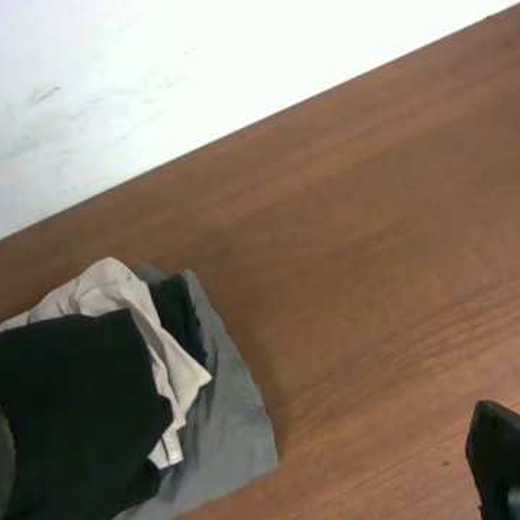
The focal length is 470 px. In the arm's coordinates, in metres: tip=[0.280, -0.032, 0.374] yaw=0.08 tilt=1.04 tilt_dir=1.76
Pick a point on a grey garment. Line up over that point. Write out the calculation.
Grey garment: pixel (228, 435)
Where the gripper would land: below the picture
Error right in the picture ≈ -0.075 m
Error up in the picture ≈ 0.074 m
Picture right, in the arm's axes = (cos(yaw), sin(yaw)) = (cos(0.08), sin(0.08)) = (0.997, 0.080)
Picture up, in the arm's axes = (-sin(yaw), cos(yaw)) = (-0.080, 0.997)
Move = error right · picture right + error up · picture up = -0.075 · (0.997, 0.080) + 0.074 · (-0.080, 0.997) = (-0.081, 0.068) m
Goal = tip + move = (0.280, -0.032) + (-0.081, 0.068) = (0.199, 0.036) m
Distance to move = √((-0.081)² + 0.068²) = 0.106 m
Lined up already (within 0.02 m)? 0.106 ≥ 0.02, so no
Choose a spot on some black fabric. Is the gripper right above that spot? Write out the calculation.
Black fabric: pixel (170, 292)
Where the gripper would land: below the picture
Error right in the picture ≈ -0.139 m
Error up in the picture ≈ 0.220 m
Picture right, in the arm's axes = (cos(yaw), sin(yaw)) = (cos(0.08), sin(0.08)) = (0.997, 0.080)
Picture up, in the arm's axes = (-sin(yaw), cos(yaw)) = (-0.080, 0.997)
Move = error right · picture right + error up · picture up = -0.139 · (0.997, 0.080) + 0.220 · (-0.080, 0.997) = (-0.156, 0.208) m
Goal = tip + move = (0.280, -0.032) + (-0.156, 0.208) = (0.124, 0.176) m
Distance to move = √((-0.156)² + 0.208²) = 0.260 m
Lined up (within 0.02 m)? 0.260 ≥ 0.02, so no
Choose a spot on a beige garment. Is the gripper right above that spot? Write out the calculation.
Beige garment: pixel (108, 289)
Where the gripper would land: below the picture
Error right in the picture ≈ -0.168 m
Error up in the picture ≈ 0.182 m
Picture right, in the arm's axes = (cos(yaw), sin(yaw)) = (cos(0.08), sin(0.08)) = (0.997, 0.080)
Picture up, in the arm's axes = (-sin(yaw), cos(yaw)) = (-0.080, 0.997)
Move = error right · picture right + error up · picture up = -0.168 · (0.997, 0.080) + 0.182 · (-0.080, 0.997) = (-0.182, 0.168) m
Goal = tip + move = (0.280, -0.032) + (-0.182, 0.168) = (0.098, 0.136) m
Distance to move = √((-0.182)² + 0.168²) = 0.248 m
Lined up (within 0.02 m)? 0.248 ≥ 0.02, so no
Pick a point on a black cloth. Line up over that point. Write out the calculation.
Black cloth: pixel (63, 369)
Where the gripper would land: below the picture
Error right in the picture ≈ -0.179 m
Error up in the picture ≈ 0.101 m
Picture right, in the arm's axes = (cos(yaw), sin(yaw)) = (cos(0.08), sin(0.08)) = (0.997, 0.080)
Picture up, in the arm's axes = (-sin(yaw), cos(yaw)) = (-0.080, 0.997)
Move = error right · picture right + error up · picture up = -0.179 · (0.997, 0.080) + 0.101 · (-0.080, 0.997) = (-0.187, 0.086) m
Goal = tip + move = (0.280, -0.032) + (-0.187, 0.086) = (0.093, 0.054) m
Distance to move = √((-0.187)² + 0.086²) = 0.206 m
Lined up already (within 0.02 m)? 0.206 ≥ 0.02, so no
